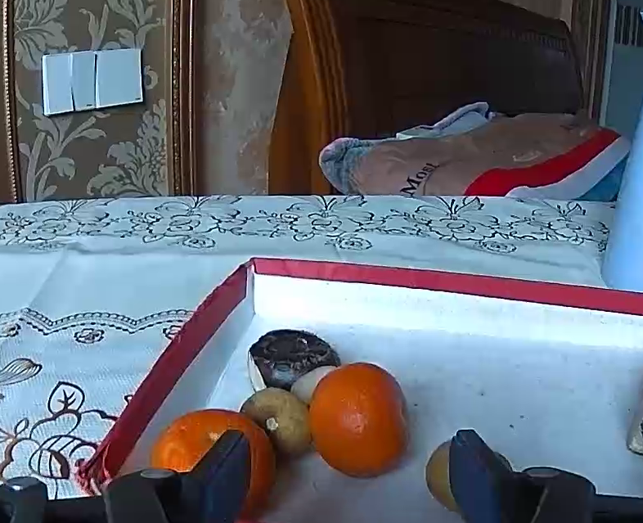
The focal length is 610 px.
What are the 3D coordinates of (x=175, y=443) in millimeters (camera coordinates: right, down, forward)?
(-50, 60, 196)

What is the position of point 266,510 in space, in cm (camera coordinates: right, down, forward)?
(-2.1, 8.9, 20.8)

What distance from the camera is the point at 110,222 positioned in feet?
1.69

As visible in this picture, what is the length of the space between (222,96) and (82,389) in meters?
0.94

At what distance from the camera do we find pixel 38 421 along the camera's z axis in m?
0.25

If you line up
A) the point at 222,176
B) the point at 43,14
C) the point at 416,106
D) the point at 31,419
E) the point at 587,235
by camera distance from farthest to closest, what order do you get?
the point at 416,106 > the point at 222,176 > the point at 43,14 > the point at 587,235 > the point at 31,419

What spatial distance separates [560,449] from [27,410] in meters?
0.24

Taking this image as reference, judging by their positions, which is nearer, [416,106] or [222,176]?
[222,176]

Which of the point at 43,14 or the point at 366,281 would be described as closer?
the point at 366,281

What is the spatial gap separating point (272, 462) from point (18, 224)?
15.79 inches

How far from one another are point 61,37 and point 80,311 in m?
0.62

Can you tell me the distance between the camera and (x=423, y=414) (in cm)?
26.9

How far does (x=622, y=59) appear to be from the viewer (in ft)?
10.60

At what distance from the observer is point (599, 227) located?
556mm

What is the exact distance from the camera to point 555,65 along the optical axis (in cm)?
227.0

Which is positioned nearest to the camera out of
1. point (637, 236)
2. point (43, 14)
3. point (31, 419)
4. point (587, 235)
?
point (31, 419)

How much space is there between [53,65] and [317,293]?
674mm

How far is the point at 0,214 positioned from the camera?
20.77 inches

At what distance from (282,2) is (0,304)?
1.02 m

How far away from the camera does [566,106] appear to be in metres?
2.39

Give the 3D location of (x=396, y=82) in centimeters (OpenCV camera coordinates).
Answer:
(16.7, -41.0, 135.5)

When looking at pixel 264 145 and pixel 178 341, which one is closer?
pixel 178 341

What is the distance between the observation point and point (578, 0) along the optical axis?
2.52m
